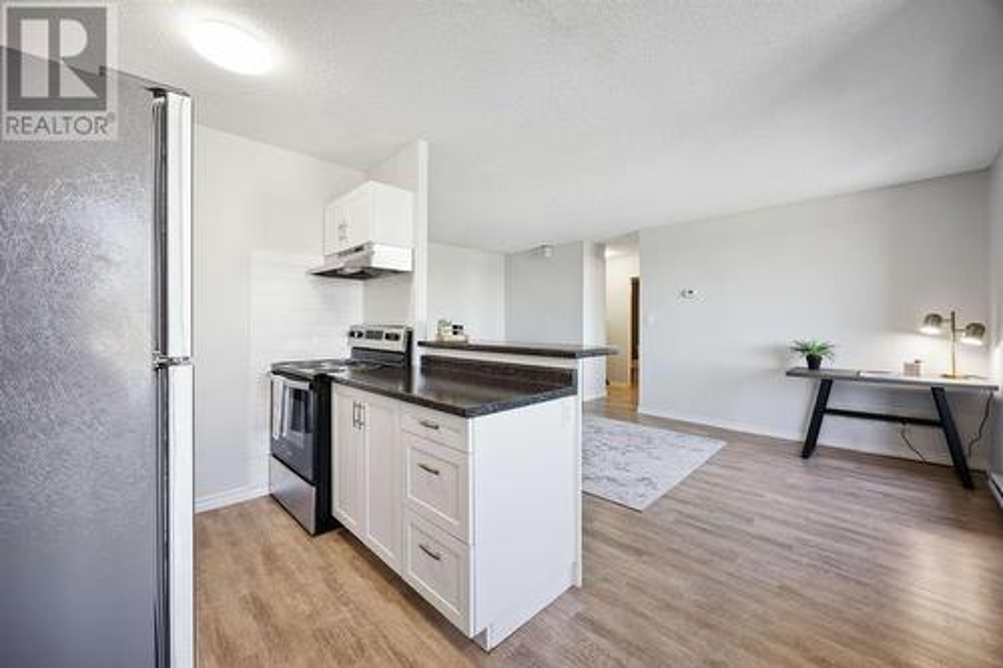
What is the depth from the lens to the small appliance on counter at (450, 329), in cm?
288.9
